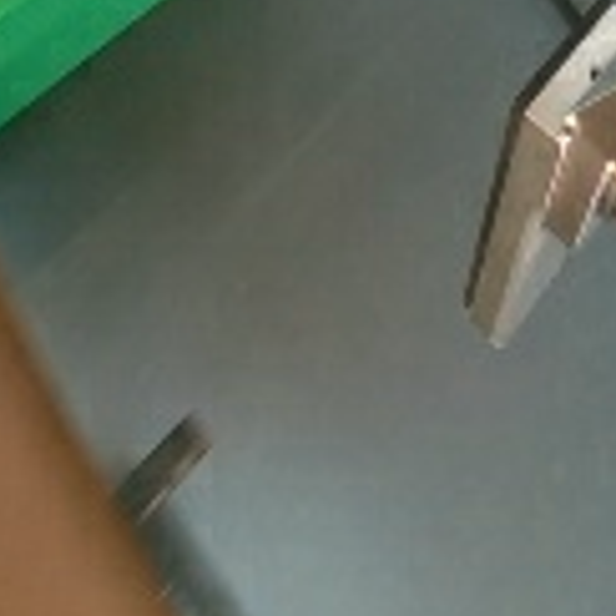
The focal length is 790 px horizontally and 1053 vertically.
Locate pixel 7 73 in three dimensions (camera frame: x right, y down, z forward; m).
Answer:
(-0.081, -0.047, 0.206)

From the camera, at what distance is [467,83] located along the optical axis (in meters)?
0.29

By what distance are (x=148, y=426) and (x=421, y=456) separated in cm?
8.7

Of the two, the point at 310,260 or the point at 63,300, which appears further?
the point at 310,260

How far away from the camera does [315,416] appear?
0.24 meters

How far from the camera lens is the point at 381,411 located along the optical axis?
252 mm

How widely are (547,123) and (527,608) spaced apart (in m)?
0.18

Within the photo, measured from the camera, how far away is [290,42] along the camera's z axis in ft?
0.87

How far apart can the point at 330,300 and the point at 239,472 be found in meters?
0.05

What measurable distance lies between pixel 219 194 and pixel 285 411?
0.06m

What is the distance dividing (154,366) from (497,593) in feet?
0.39

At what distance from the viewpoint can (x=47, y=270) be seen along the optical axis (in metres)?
0.23

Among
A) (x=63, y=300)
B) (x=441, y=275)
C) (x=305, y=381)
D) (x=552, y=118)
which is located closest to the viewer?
(x=552, y=118)

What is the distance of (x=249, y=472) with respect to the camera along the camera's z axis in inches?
9.23

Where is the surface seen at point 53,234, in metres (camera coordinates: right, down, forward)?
(-0.075, -0.016, 0.227)

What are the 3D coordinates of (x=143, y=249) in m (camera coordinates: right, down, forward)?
(-0.049, -0.013, 0.236)

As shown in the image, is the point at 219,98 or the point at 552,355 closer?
the point at 219,98

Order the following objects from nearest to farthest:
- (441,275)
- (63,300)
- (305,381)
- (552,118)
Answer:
(552,118)
(63,300)
(305,381)
(441,275)

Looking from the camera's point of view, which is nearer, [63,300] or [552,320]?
[63,300]

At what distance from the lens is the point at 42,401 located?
0.12m

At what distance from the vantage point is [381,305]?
259mm

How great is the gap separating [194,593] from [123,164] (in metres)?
0.10

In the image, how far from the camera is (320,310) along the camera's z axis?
0.25 meters
